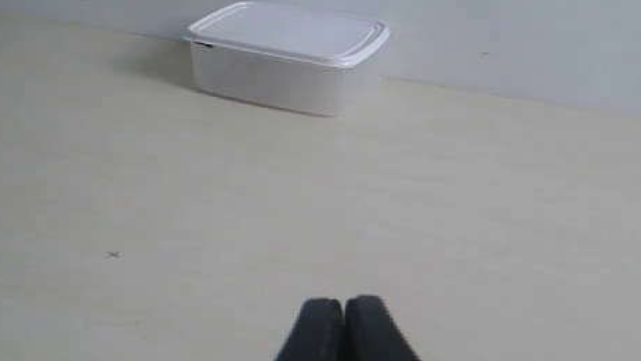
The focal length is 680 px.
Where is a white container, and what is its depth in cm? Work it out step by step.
Position in the image: (271, 54)
Edge pixels: (191, 42), (379, 73)
Size in pixels = √((379 − 191)² + (73 − 42)²) = 191 px
True size ≈ 19.0 cm
Depth = focal length × true size / size in pixels = 680 × 19.0 / 191 = 67.6 cm
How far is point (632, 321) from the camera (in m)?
0.422
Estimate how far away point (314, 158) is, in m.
0.587
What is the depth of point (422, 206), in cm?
52.6
